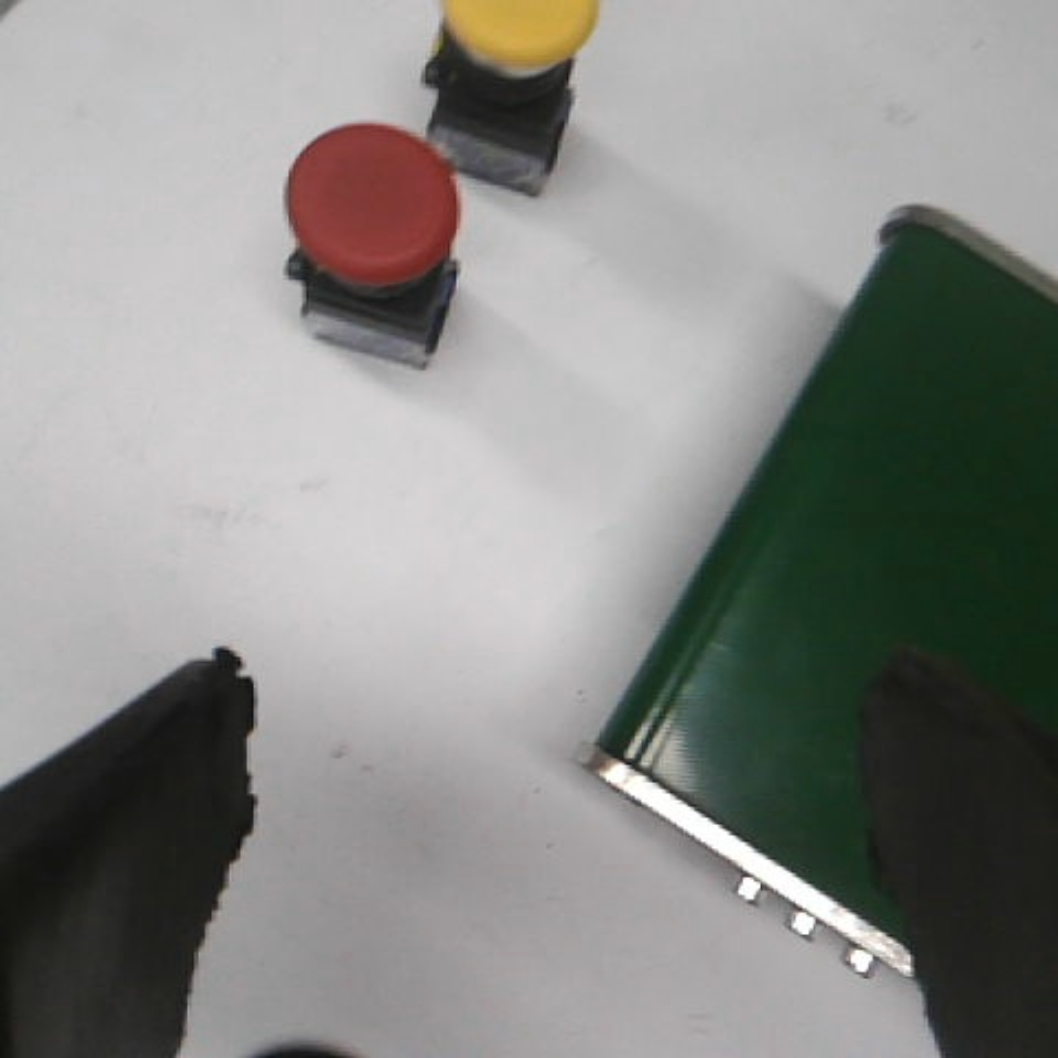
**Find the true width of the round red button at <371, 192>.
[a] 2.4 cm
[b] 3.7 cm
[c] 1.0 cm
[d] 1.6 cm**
[b]

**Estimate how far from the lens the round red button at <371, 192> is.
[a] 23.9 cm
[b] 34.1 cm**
[a]

